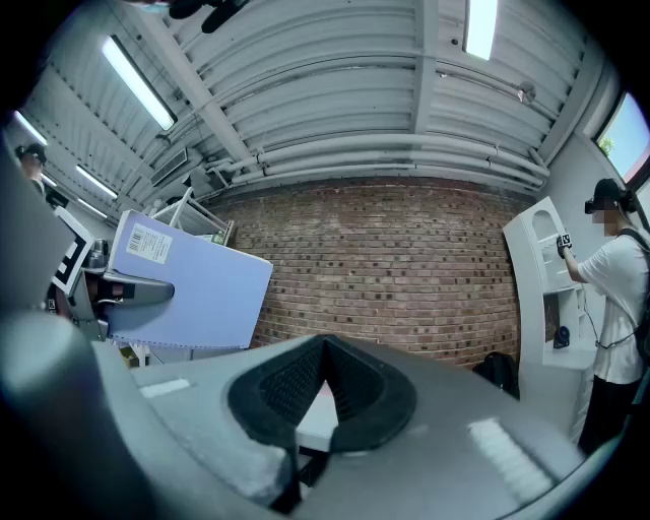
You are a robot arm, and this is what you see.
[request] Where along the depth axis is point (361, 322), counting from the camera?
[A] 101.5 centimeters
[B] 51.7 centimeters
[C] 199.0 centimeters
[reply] [A] 101.5 centimeters
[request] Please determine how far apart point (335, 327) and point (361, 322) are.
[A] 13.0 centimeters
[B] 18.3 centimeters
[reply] [B] 18.3 centimeters
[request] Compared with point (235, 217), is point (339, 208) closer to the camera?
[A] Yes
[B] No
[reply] [A] Yes
